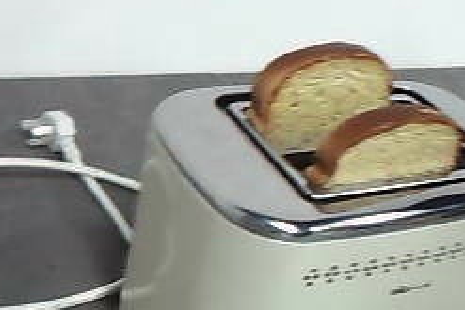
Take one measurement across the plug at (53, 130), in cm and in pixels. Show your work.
True size ≈ 4.2 cm
Opposite edges: (29, 141), (74, 122)
Size in the image = sqrt((74 - 29)^2 + (141 - 122)^2) = 49 px
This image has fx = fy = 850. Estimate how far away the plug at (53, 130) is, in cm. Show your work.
Depth = focal length * true size / size in the image = 850 * 4.2 / 49 = 72.9 cm
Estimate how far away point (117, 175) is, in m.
0.756
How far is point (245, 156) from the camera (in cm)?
48.1
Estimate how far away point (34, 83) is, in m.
0.851
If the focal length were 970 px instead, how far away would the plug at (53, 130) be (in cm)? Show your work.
Depth = focal length * true size / size in the image = 970 * 4.2 / 49 = 83.1 cm
